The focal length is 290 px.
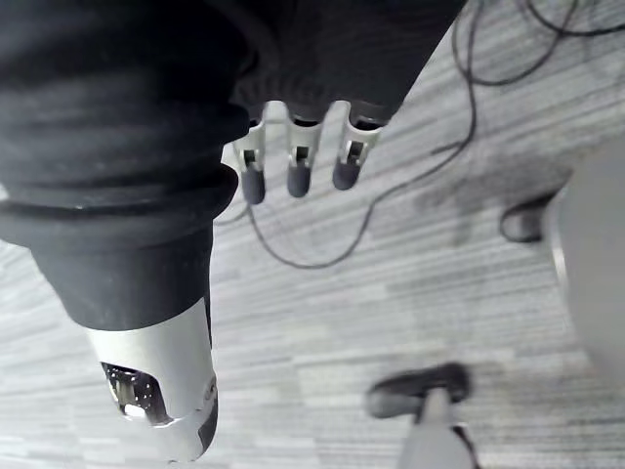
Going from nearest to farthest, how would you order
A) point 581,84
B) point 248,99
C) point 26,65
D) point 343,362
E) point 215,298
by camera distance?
1. point 26,65
2. point 248,99
3. point 581,84
4. point 343,362
5. point 215,298

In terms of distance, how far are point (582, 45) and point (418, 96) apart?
0.249 meters

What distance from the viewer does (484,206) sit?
51.8 cm

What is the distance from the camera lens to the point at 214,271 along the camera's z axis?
0.764 meters

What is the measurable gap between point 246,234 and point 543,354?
2.053ft

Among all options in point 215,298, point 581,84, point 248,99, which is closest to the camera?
point 248,99

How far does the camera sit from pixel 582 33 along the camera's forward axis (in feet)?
1.480

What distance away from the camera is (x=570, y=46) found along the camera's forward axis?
0.459 m

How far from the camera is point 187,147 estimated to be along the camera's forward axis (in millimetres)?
46

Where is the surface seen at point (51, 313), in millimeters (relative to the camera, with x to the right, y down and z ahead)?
(-937, 256, 1093)

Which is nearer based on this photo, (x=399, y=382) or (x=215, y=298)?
(x=399, y=382)

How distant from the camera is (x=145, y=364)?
63 millimetres

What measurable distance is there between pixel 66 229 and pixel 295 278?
0.630m

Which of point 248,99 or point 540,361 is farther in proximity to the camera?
point 540,361

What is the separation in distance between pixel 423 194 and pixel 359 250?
0.526 ft

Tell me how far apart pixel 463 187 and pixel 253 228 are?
449mm

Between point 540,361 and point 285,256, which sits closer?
point 540,361

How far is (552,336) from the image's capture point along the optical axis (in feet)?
1.615

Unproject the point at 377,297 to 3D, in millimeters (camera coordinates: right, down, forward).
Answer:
(149, 108, 598)

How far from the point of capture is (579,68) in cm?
45.7

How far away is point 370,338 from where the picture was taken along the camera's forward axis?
1.995ft

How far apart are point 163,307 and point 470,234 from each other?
22.55 inches

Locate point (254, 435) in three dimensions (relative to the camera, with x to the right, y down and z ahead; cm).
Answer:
(-12.4, 47.9, 74.1)
